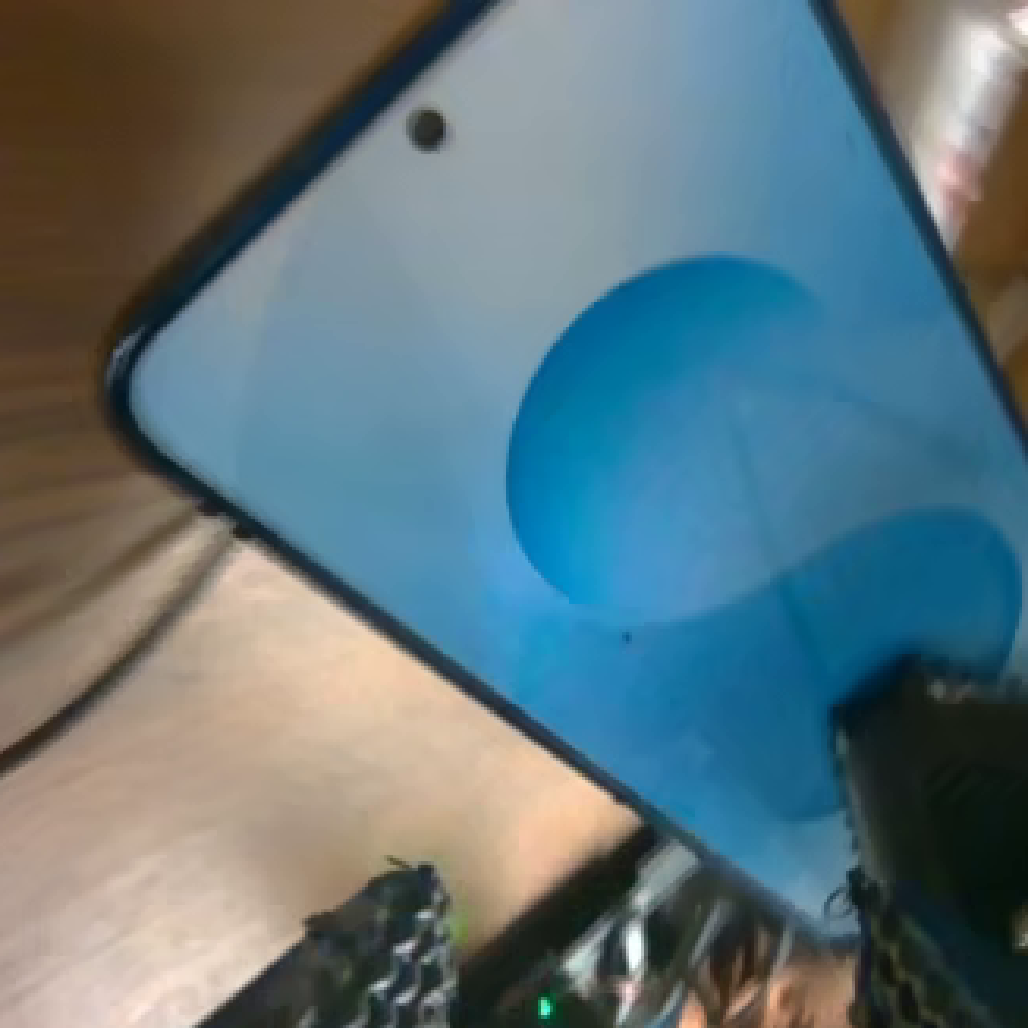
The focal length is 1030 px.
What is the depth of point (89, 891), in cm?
25.9
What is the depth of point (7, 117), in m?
0.16
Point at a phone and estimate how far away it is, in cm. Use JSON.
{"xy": [554, 363], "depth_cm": 9.7}
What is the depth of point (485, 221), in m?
0.09
